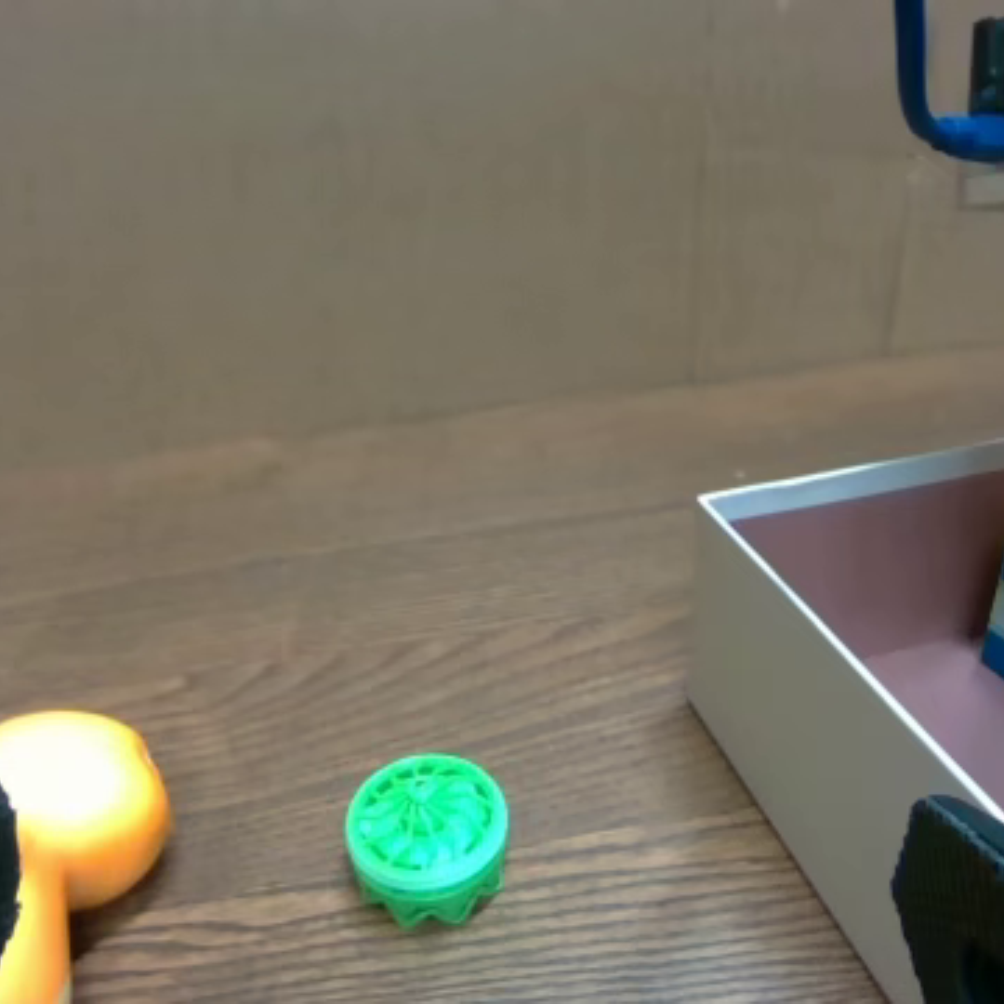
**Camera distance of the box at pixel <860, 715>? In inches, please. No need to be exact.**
9 in

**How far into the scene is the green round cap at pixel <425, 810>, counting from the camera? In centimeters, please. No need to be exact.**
28 cm

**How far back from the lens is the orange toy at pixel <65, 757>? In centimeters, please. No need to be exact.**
27 cm

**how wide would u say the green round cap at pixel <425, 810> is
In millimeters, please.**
48 mm

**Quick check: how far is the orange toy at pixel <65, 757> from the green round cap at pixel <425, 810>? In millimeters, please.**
110 mm

